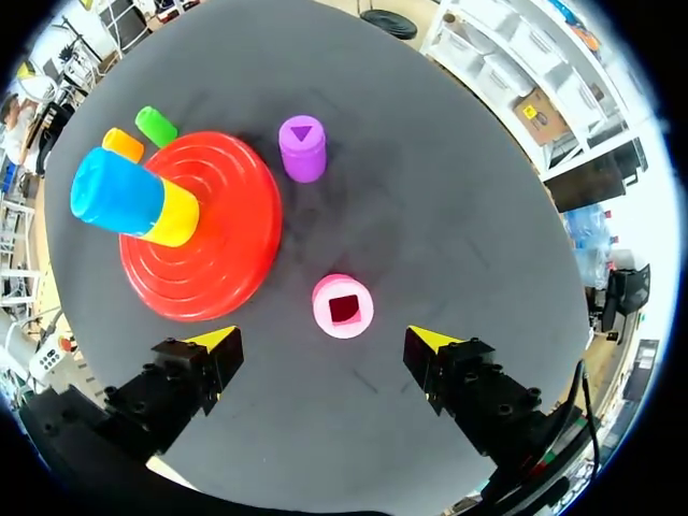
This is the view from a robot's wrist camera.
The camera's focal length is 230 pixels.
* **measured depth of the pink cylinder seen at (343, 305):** 13.1 cm
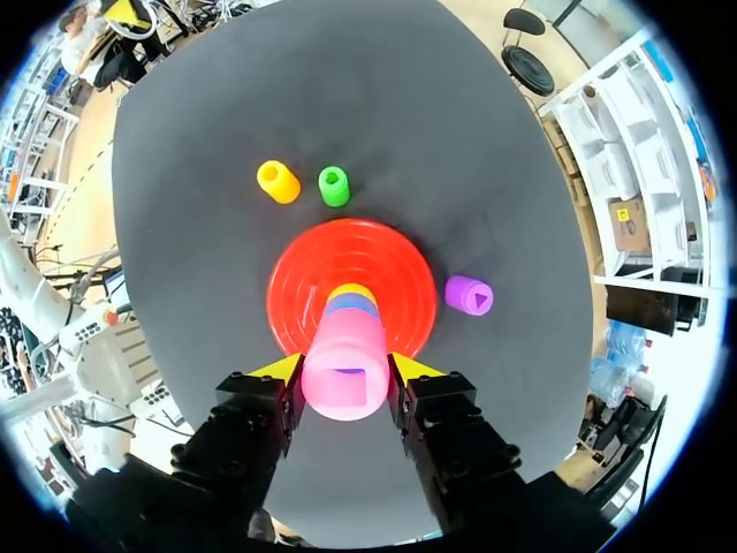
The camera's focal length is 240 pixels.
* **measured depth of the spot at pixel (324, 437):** 25.7 cm
